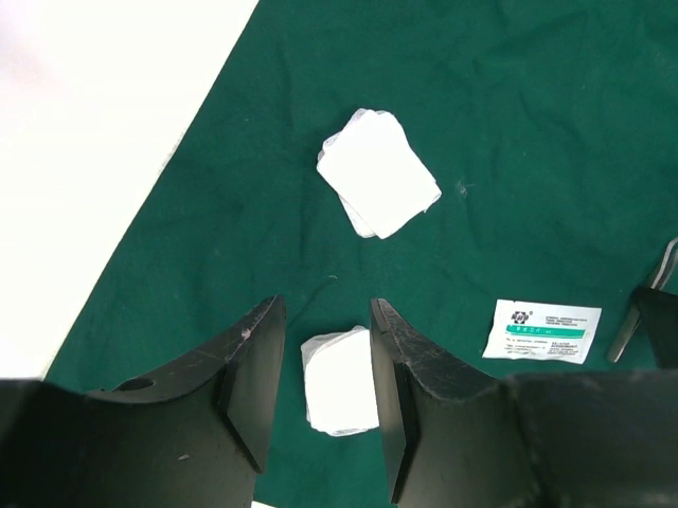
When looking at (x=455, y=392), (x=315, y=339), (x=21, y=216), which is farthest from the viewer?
(x=315, y=339)

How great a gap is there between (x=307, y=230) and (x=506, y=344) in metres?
0.18

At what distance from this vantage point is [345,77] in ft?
0.76

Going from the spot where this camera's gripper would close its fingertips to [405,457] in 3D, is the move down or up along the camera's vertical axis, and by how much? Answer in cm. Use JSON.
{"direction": "down", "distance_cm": 1.7}

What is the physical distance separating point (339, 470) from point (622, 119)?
1.063 feet

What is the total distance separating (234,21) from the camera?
212mm

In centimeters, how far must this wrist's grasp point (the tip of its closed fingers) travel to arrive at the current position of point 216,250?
11.9

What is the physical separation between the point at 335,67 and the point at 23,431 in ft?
0.76

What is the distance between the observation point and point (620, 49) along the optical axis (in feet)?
0.87

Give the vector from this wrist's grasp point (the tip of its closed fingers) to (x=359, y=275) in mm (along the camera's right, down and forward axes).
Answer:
(17, -6, 121)

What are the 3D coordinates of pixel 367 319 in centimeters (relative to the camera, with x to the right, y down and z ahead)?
(1.7, 4.0, 28.1)

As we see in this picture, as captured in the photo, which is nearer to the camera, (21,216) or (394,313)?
(394,313)

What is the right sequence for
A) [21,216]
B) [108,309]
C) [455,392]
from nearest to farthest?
[455,392] → [21,216] → [108,309]

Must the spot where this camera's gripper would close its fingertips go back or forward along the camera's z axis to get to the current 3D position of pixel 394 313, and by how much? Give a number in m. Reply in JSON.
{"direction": "back", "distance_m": 0.026}

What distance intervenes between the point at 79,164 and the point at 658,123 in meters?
0.37

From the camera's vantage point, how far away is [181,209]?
0.23 m

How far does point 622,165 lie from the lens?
293 millimetres

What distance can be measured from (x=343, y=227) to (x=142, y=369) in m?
0.15

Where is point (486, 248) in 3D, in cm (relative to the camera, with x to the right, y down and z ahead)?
(10.1, -0.8, 28.7)

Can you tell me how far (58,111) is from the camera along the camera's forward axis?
20.5 centimetres

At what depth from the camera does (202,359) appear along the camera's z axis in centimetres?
9.0

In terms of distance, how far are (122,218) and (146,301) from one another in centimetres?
5.0

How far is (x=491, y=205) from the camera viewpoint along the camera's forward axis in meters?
0.28

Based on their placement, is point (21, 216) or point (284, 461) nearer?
point (21, 216)

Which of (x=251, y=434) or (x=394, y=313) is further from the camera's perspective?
(x=394, y=313)

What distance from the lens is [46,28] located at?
194 mm

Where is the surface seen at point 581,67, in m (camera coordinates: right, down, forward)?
(0.154, -0.124, 0.264)
